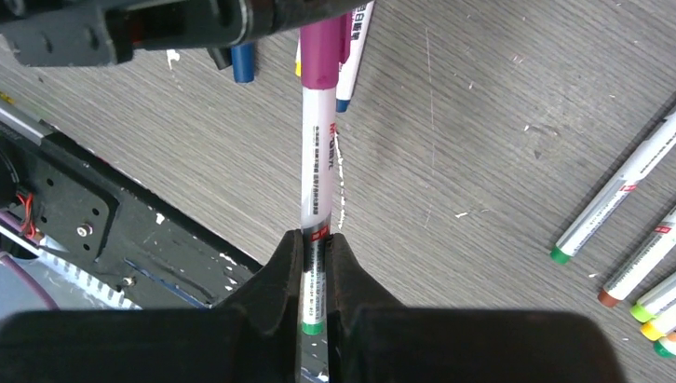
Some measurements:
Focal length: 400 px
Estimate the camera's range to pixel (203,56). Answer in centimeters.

From the viewpoint of this photo, pixel (203,56) is 22.4cm away.

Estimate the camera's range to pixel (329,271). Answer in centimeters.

From the viewpoint of this photo, pixel (329,271) is 10.1cm away.

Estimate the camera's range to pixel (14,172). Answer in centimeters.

From the viewpoint of this photo, pixel (14,172) is 28.0cm away.

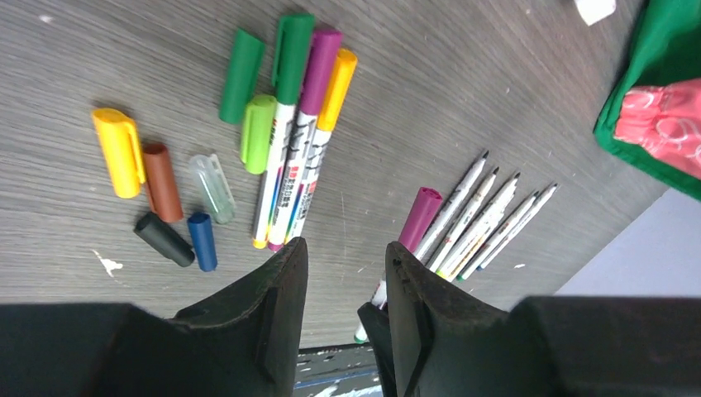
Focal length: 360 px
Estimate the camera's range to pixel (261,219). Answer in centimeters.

From the viewpoint of this photo, pixel (261,219) is 21.5cm away.

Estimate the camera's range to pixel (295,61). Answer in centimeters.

From the viewpoint of this photo, pixel (295,61) is 16.2cm away.

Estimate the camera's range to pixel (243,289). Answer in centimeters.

From the viewpoint of this photo, pixel (243,289) is 8.8cm away.

